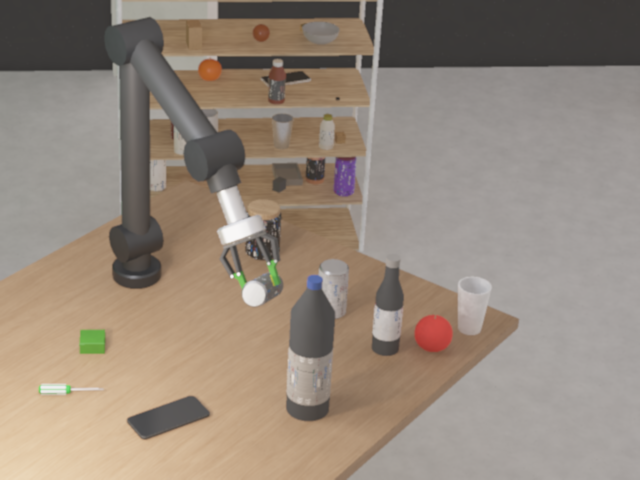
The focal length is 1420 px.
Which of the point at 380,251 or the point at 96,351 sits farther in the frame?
the point at 380,251

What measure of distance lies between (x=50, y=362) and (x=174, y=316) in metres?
0.309

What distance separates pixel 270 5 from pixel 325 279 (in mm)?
3100

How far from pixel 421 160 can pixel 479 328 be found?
7.910 ft

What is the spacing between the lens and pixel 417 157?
5523 mm

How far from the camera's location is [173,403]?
286.7cm

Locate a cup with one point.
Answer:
[472,304]

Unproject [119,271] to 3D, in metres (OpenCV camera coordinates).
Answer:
(-0.455, 0.072, 3.231)

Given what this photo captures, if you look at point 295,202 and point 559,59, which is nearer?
point 295,202

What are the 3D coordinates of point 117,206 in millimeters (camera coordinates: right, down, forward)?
(-722, -119, 5075)

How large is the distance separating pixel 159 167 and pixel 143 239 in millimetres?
1582

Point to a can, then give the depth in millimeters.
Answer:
(261, 290), 2795 millimeters

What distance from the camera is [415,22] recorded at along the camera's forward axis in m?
6.147

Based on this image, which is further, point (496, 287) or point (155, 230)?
point (496, 287)

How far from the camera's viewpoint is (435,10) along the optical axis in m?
6.131

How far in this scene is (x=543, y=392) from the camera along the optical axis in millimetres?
4250

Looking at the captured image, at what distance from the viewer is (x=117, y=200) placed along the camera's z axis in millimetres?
5112

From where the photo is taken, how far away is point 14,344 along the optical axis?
9.932 ft

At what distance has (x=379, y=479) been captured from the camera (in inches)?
152.40
